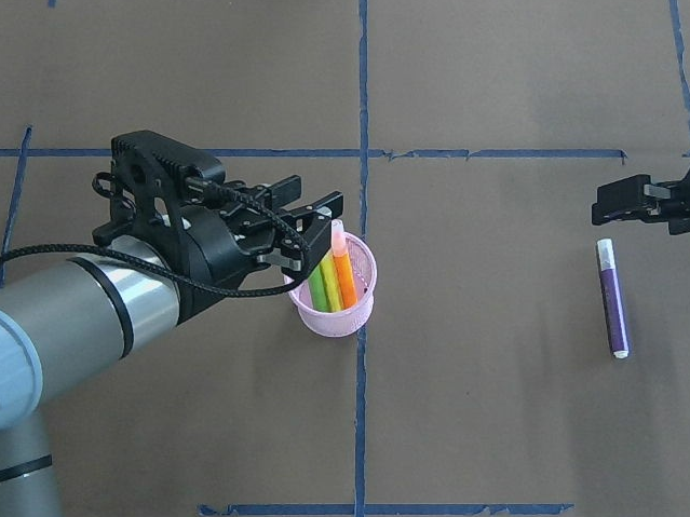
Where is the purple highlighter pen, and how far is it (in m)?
(610, 286), 0.833 m
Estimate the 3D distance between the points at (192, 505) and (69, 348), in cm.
37.1
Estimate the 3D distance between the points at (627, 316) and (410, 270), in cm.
24.3
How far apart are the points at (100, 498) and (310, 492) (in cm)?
21.0
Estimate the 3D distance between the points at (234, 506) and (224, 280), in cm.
32.6
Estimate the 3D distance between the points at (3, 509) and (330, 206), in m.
0.320
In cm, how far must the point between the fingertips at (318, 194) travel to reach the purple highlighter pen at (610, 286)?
36.5
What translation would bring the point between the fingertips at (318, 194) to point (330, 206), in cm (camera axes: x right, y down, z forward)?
1.3, 1.2, -3.1
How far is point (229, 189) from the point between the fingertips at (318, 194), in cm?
7.7
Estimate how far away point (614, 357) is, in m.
0.816
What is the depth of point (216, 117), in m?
0.913
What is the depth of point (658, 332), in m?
0.823
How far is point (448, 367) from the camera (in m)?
0.806
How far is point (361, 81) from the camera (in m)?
0.934
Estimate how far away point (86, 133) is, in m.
0.901
